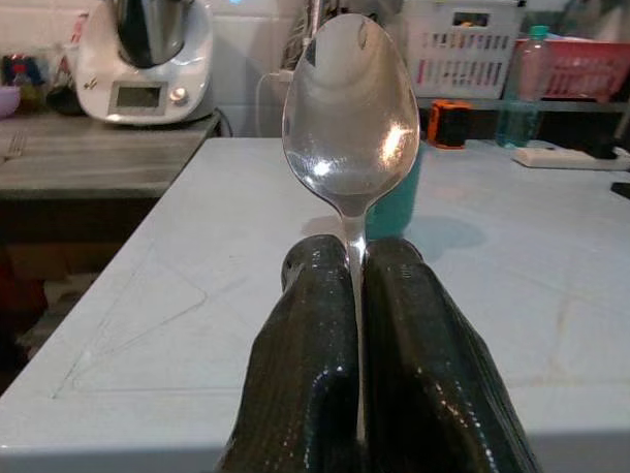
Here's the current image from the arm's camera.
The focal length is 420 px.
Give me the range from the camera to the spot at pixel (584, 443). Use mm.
Its depth is about 217 mm.
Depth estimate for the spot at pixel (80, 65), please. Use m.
Looks like 0.902 m.
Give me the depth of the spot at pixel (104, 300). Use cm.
About 30.7 cm.
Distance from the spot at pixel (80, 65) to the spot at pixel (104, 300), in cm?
It comes to 81.2 cm.
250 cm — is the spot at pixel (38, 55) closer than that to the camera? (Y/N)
Y.
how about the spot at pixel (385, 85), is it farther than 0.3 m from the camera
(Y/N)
N.
